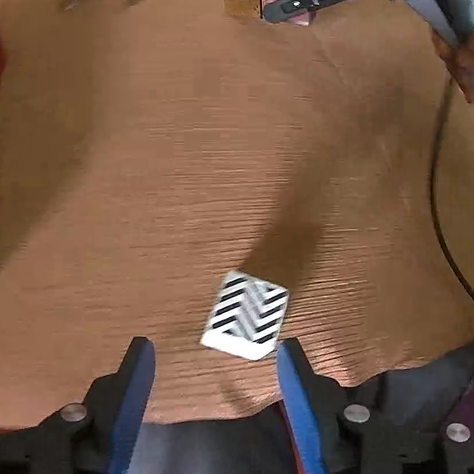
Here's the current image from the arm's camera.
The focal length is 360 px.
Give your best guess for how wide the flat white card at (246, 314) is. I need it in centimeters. 3.8 centimeters
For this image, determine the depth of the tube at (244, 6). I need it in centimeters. 27.2 centimeters
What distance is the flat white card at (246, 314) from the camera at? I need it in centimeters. 18.1 centimeters
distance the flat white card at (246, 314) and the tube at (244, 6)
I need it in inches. 10.7 inches
